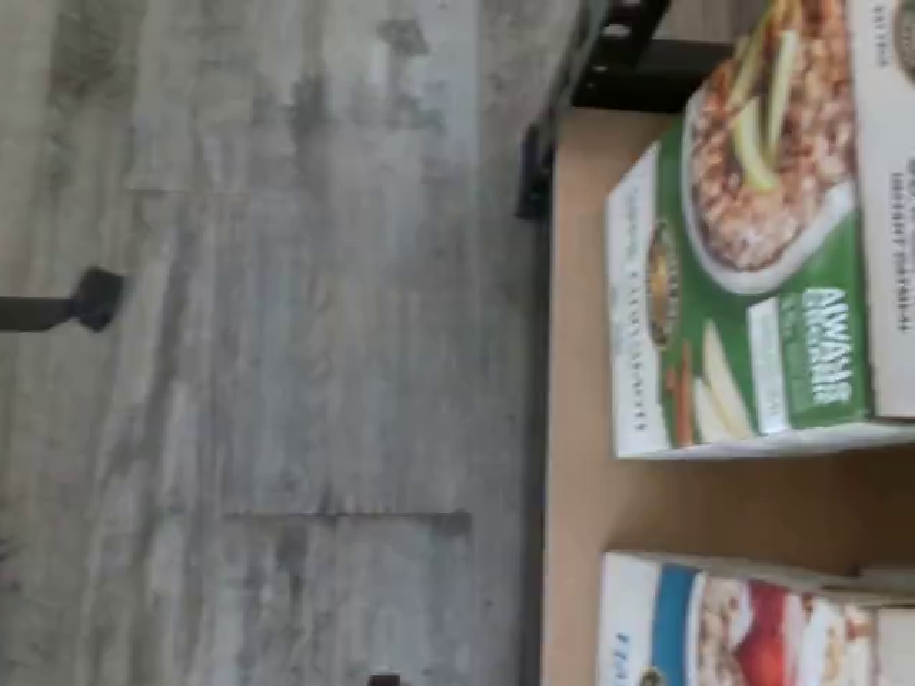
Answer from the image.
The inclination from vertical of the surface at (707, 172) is 5°.
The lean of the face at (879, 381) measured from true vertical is 87°.
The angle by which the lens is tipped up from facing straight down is 11°.
